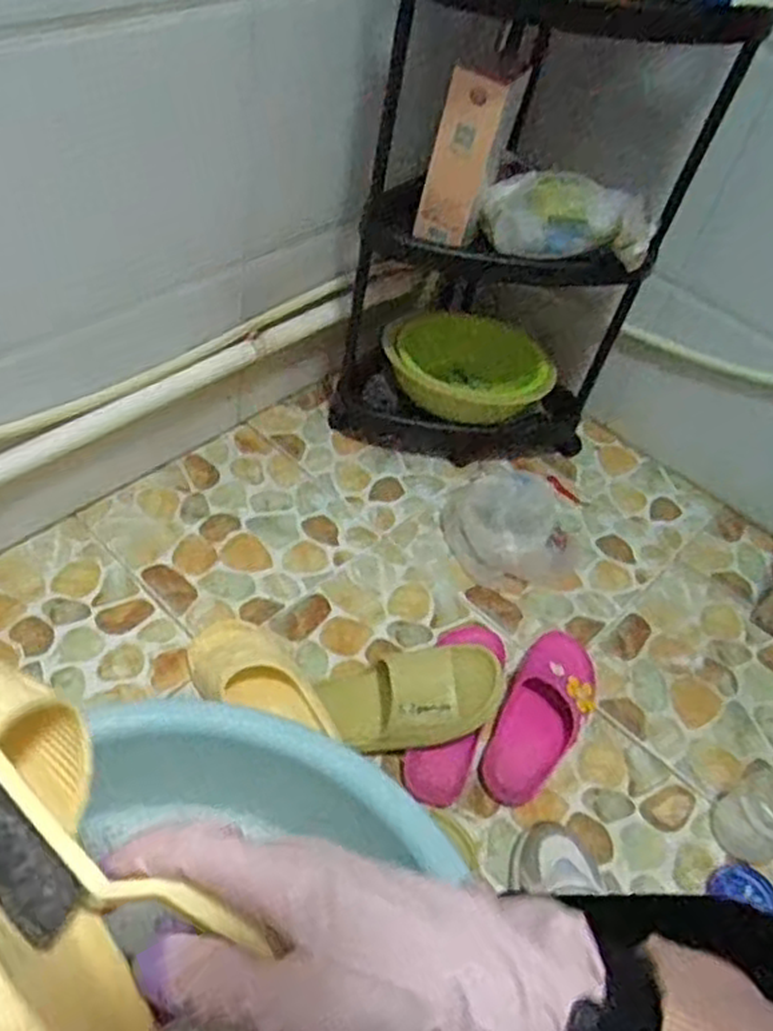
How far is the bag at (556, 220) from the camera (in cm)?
97.0
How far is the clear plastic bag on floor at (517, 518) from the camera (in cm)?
114.9
